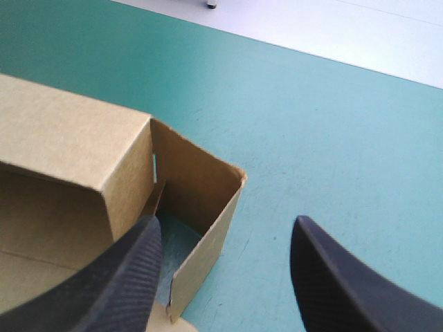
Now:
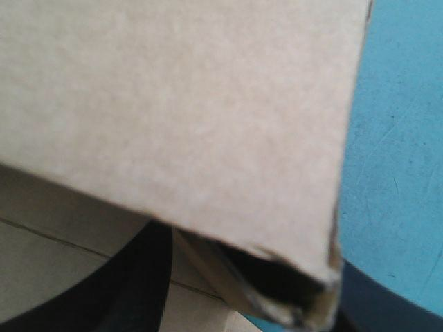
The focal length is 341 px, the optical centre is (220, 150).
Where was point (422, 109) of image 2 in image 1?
[243, 165]
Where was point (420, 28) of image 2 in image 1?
[243, 122]
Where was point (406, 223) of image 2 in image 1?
[233, 225]
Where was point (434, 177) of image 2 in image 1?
[248, 200]
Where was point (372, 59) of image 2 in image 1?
[217, 140]
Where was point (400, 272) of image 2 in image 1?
[229, 250]
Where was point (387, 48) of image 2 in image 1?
[225, 134]
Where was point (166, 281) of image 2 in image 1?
on the gripper
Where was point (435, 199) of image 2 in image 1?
[249, 211]
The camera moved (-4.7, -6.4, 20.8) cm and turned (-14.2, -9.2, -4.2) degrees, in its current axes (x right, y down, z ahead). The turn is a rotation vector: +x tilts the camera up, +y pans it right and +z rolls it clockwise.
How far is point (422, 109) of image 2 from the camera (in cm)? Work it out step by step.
Match in image 1: (243, 165)
Lens distortion: small
Corrected for the turn = (243, 165) rotated by (14.2, 9.2, 4.2) degrees = (302, 83)
Disparity in x = 302 − 422 = -120 px
Pixels from centre = 302 − 220 = 82 px
Depth = (focal length × move right − pixels from centre × move ahead) ÷ disparity = (341 × (-4.7) − 82 × 20.8) ÷ (-120) = (-1602.7 − 1705.6) ÷ (-120) = -3308.3 ÷ (-120) = 27.6 cm
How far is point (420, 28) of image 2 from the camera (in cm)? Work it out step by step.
Match in image 1: (243, 122)
Lens distortion: small
Corrected for the turn = (243, 122) rotated by (14.2, 9.2, 4.2) degrees = (308, 35)
Disparity in x = 308 − 420 = -112 px
Pixels from centre = 308 − 220 = 88 px
Depth = (focal length × move right − pixels from centre × move ahead) ÷ disparity = (341 × (-4.7) − 88 × 20.8) ÷ (-112) = (-1602.7 − 1830.4) ÷ (-112) = -3433.1 ÷ (-112) = 30.7 cm
